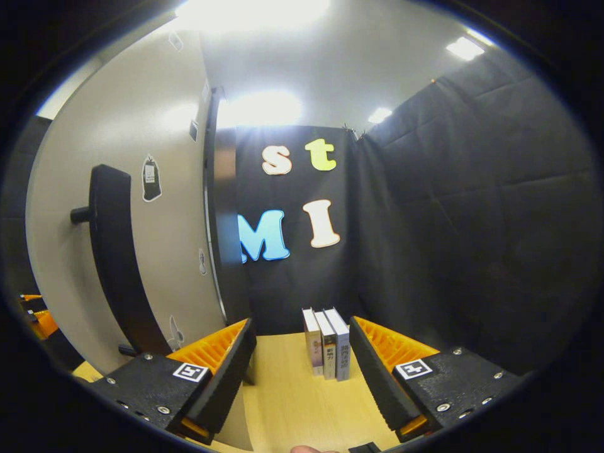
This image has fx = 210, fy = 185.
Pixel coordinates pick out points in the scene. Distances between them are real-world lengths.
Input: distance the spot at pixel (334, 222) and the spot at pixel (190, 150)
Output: 98.7 centimetres.
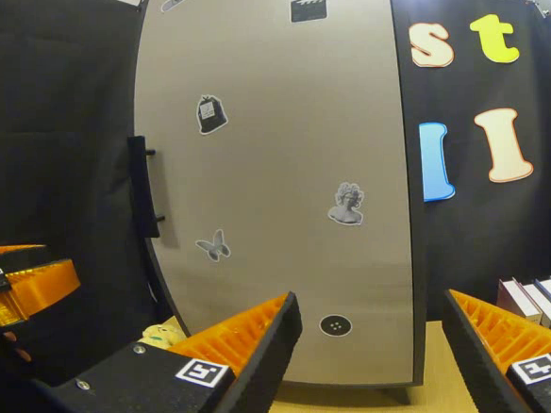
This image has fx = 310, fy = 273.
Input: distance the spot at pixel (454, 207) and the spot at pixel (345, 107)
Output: 79.1 centimetres.
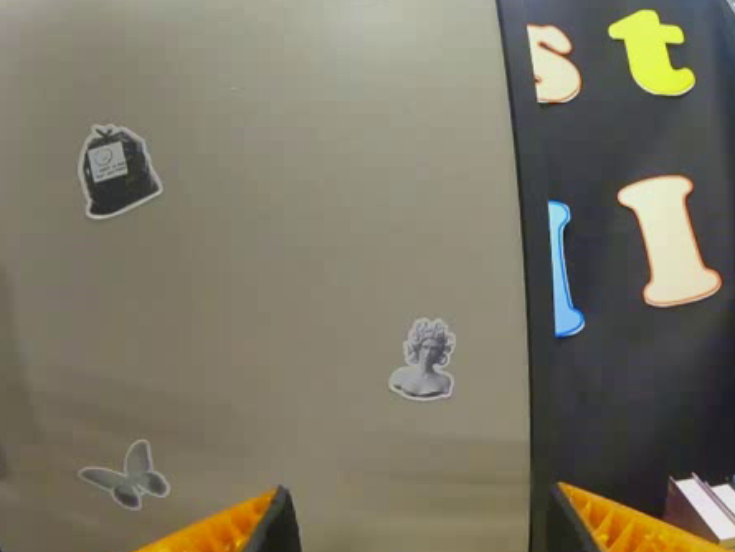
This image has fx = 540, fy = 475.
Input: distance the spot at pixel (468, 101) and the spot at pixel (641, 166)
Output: 91.8 centimetres.
